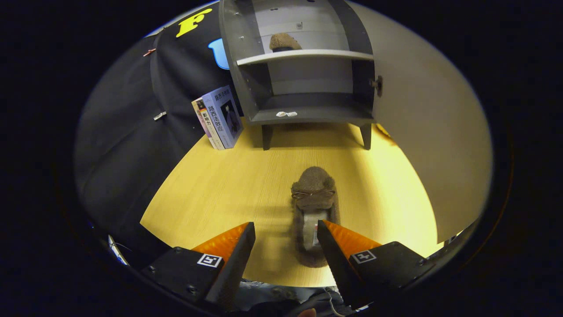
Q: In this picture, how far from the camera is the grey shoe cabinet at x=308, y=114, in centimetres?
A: 37.1 centimetres.
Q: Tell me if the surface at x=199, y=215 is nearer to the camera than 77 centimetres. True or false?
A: True.
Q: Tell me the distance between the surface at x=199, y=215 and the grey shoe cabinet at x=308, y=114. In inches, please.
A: 16.9 inches.
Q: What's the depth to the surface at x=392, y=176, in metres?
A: 0.311 metres.
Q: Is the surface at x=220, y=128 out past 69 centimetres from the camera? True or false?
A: False.
